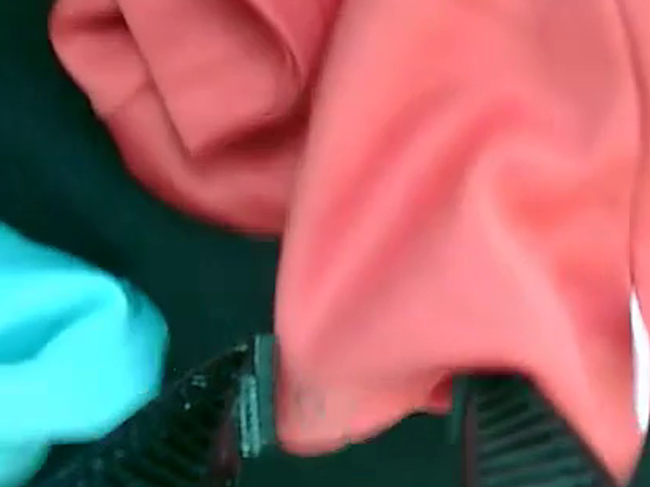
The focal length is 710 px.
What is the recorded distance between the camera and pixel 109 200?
0.195m

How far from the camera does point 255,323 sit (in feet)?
0.652

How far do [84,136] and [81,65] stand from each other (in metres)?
0.022

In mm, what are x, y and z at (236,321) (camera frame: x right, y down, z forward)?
(-25, 22, 199)

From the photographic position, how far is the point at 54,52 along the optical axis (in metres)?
0.188

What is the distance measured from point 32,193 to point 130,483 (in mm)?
125

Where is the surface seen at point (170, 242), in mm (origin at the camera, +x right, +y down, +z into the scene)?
(-42, 0, 196)

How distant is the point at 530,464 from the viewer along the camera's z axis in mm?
97

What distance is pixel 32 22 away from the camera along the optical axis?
18.7 centimetres

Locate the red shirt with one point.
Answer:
[479, 124]

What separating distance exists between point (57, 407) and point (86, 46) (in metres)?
0.085

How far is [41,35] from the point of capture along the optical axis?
0.188 metres

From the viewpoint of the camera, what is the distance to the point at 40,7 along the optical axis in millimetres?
186

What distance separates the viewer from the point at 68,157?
19.3cm
